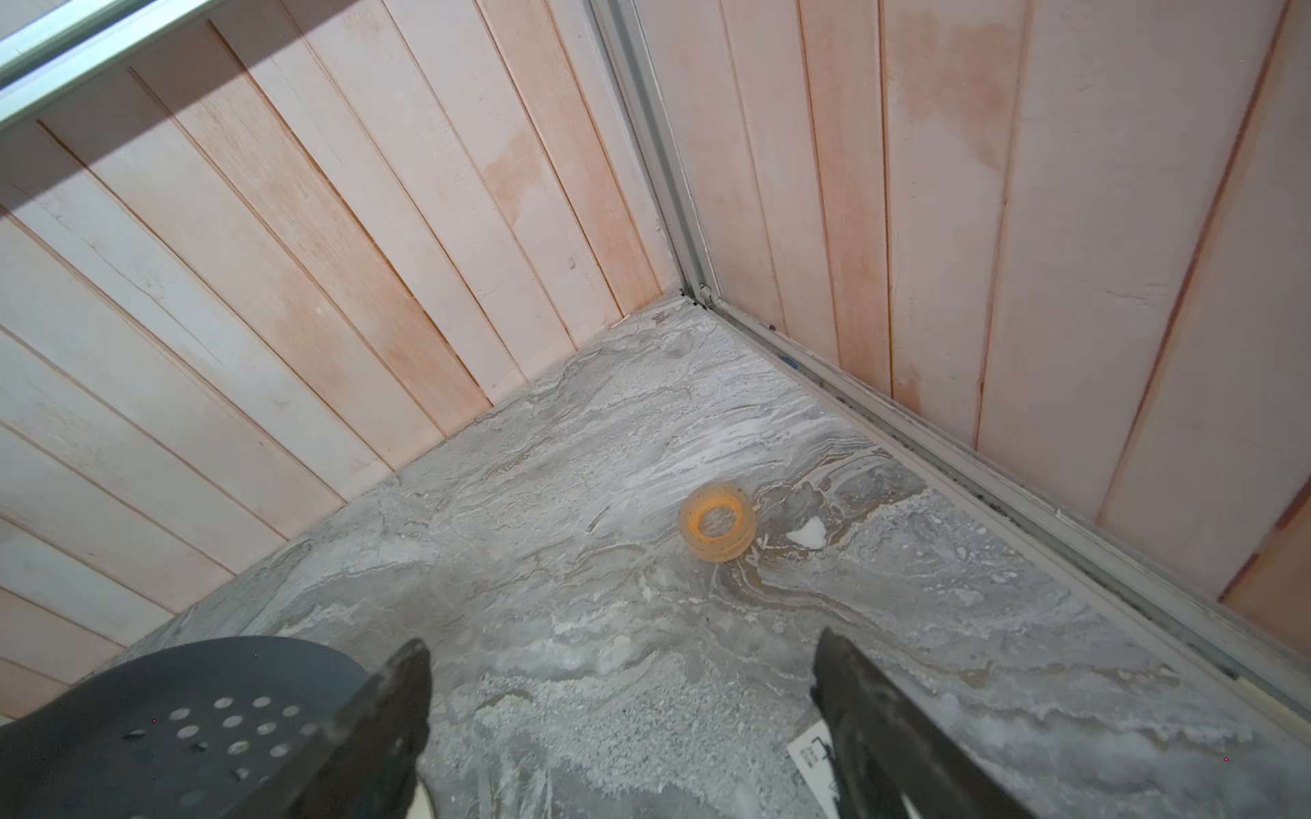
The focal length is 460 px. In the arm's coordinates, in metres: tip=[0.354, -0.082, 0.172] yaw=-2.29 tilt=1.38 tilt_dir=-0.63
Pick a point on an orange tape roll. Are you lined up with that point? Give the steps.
Orange tape roll: at (717, 521)
Spot straight below the gripper: below the image
Error right in the image ≈ -0.009 m
Error up in the image ≈ 0.149 m
Image right, in the arm's axes = (cos(yaw), sin(yaw)) = (cos(-2.29), sin(-2.29)) = (-0.659, -0.752)
Image up, in the arm's axes = (-sin(yaw), cos(yaw)) = (0.752, -0.659)
Move = error right × image right + error up × image up = -0.009 × (-0.659, -0.752) + 0.149 × (0.752, -0.659) = (0.118, -0.091) m
New position = tip + move = (0.354, -0.082) + (0.118, -0.091) = (0.472, -0.173) m
Distance to move = √(0.118² + (-0.091)²) = 0.149 m
Lined up (within 0.02 m)? 0.149 ≥ 0.02, so no
